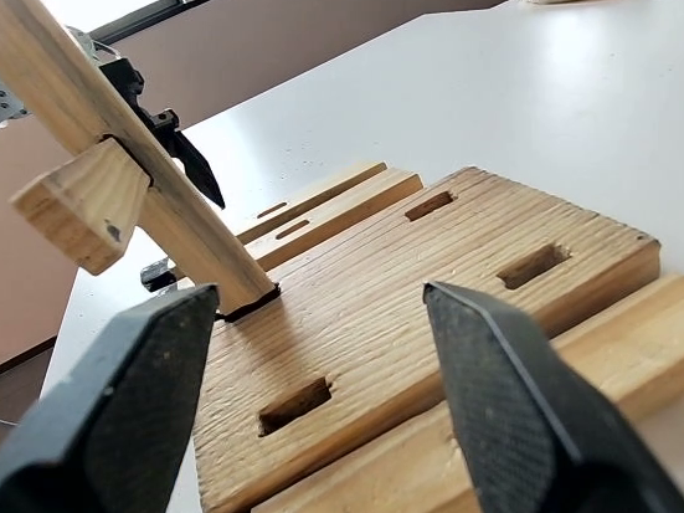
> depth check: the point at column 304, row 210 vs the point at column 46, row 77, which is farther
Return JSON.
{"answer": "point at column 304, row 210"}
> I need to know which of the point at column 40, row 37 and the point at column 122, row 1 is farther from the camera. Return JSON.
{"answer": "point at column 122, row 1"}
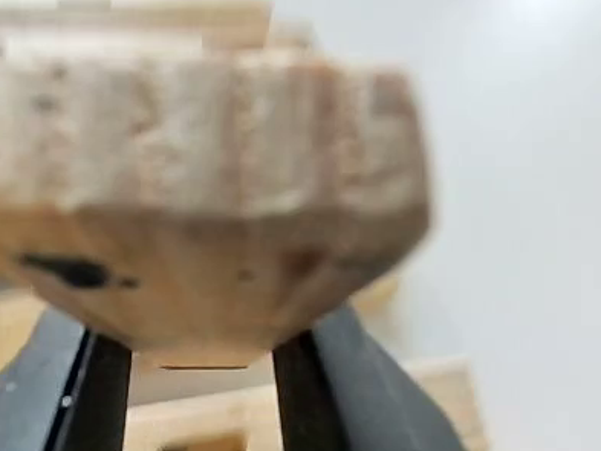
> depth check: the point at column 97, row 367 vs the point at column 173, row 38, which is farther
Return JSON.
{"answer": "point at column 173, row 38"}
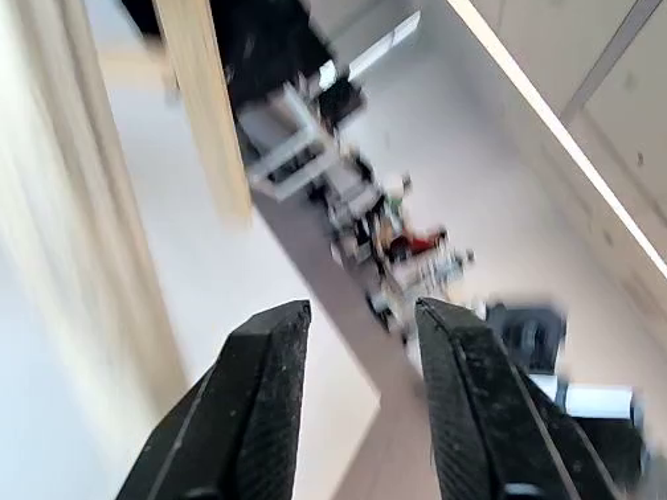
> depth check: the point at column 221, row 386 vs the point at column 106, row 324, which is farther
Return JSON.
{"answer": "point at column 106, row 324"}
